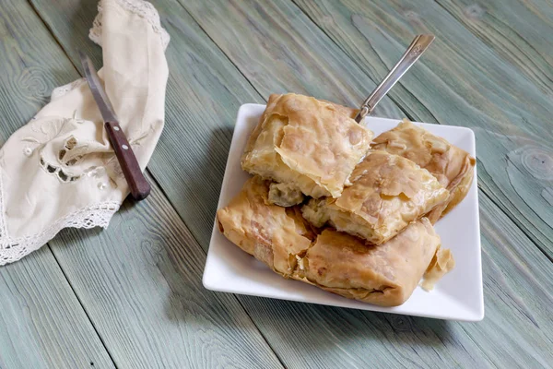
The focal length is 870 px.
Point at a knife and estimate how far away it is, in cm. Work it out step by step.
Position in the image: (115, 134)
Edges: (80, 51), (143, 198)
Apparent size = √((143 - 80)² + (198 - 51)²) = 160 px
Physical size ≈ 15.2 cm
Depth = focal length × physical size / apparent size = 870 × 15.2 / 160 = 82.7 cm
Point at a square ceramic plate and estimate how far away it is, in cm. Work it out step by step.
Position in the image: (277, 287)
Edges: (214, 229), (479, 256)
Apparent size = √((479 - 214)² + (256 - 229)²) = 266 px
Physical size ≈ 22.8 cm
Depth = focal length × physical size / apparent size = 870 × 22.8 / 266 = 74.6 cm
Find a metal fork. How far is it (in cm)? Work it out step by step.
Position in the image: (395, 74)
Edges: (356, 121), (429, 34)
Apparent size = √((429 - 356)² + (121 - 34)²) = 114 px
Physical size ≈ 11.3 cm
Depth = focal length × physical size / apparent size = 870 × 11.3 / 114 = 86.2 cm
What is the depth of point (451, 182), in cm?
76.2
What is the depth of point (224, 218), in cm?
73.8
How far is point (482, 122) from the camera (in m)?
0.897
